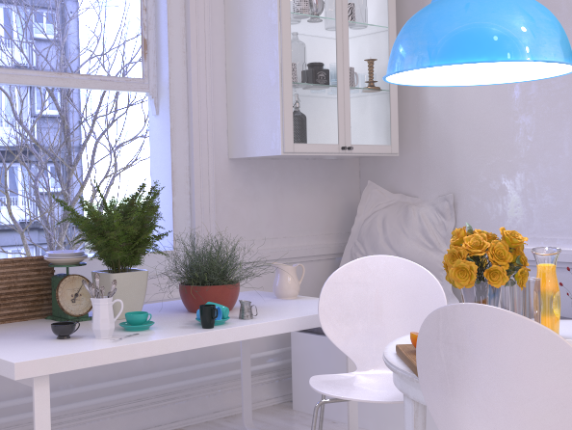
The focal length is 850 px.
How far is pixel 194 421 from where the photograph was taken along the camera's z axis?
13.0 feet

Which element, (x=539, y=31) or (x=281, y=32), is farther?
(x=281, y=32)

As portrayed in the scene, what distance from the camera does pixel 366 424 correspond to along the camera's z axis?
12.6 feet

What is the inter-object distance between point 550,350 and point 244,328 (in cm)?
141

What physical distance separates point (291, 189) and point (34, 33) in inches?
60.3

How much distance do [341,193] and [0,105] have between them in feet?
11.3

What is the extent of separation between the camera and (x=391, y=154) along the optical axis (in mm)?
4405

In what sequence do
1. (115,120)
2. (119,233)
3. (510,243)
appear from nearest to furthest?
(510,243), (119,233), (115,120)

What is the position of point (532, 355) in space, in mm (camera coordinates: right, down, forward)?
(484, 276, 1710)

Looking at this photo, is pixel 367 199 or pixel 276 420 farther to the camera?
pixel 367 199

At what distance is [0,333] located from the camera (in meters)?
2.87

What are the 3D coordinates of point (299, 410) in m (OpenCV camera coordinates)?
(0.07, 0.95, 4.16)

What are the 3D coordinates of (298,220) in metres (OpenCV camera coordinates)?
(0.06, 0.03, 4.50)

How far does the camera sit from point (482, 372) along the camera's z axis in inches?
69.9

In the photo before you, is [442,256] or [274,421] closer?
[274,421]

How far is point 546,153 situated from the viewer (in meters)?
3.97

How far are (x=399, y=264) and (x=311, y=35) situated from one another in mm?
1447

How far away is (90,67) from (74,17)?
23 cm

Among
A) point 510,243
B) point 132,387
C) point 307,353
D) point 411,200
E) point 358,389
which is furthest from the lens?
point 411,200

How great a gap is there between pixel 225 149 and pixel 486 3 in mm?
1995

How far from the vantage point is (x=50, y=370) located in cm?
244

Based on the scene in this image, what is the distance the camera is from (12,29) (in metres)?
3.56

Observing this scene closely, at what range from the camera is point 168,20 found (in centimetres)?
397
